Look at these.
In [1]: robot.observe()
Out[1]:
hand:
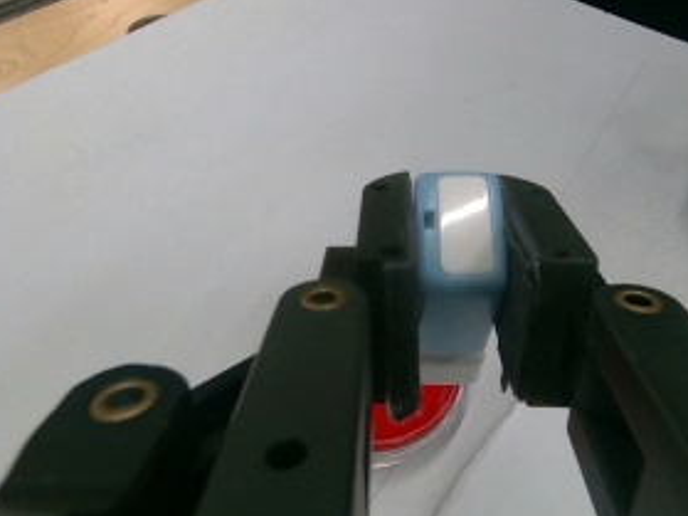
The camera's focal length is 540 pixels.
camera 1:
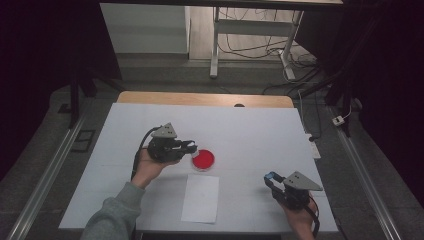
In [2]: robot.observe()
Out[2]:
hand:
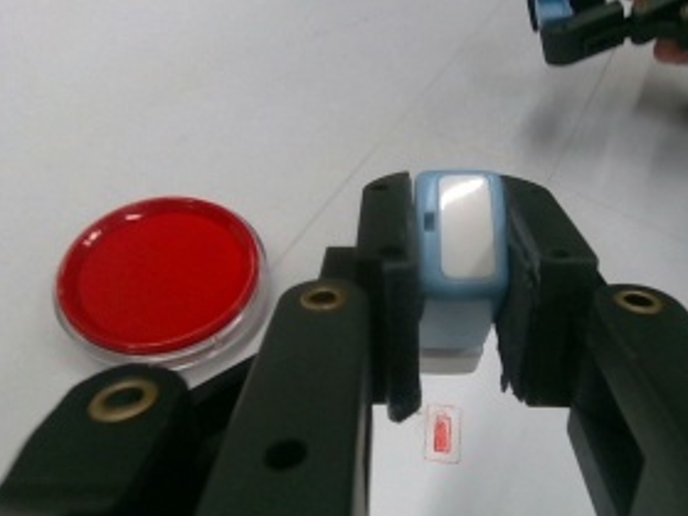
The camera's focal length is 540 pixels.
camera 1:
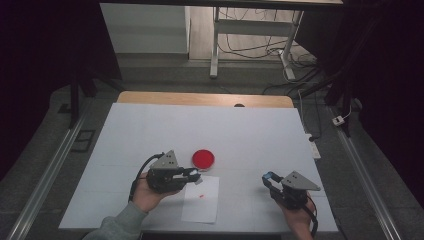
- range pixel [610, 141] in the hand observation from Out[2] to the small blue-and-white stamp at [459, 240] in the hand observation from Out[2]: 10.2 inches
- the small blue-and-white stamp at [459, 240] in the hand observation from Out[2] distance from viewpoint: 3.9 inches
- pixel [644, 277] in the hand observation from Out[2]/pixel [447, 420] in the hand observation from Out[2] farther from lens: Pixel [644, 277] in the hand observation from Out[2]
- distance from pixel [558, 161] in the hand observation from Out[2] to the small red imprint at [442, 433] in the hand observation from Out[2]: 7.0 inches
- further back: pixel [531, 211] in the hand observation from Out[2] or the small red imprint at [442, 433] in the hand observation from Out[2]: The small red imprint at [442, 433] in the hand observation from Out[2]
